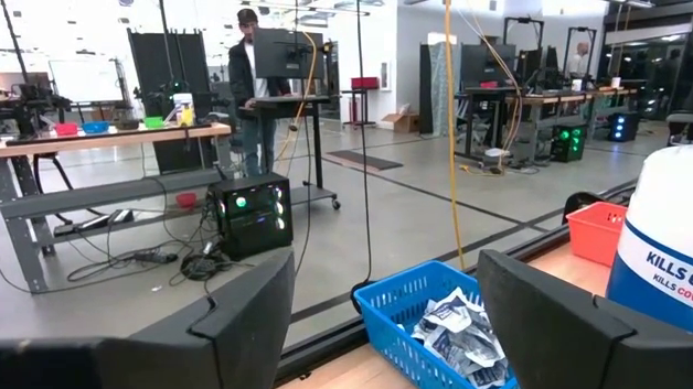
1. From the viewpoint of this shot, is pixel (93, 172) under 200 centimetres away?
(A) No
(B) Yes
A
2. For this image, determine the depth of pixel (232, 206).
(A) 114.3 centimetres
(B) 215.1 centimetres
B
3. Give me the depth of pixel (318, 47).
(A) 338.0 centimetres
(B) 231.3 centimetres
B
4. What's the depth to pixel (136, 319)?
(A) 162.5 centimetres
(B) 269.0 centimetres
A
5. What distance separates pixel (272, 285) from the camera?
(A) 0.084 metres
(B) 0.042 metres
A
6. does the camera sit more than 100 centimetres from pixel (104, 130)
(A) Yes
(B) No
A
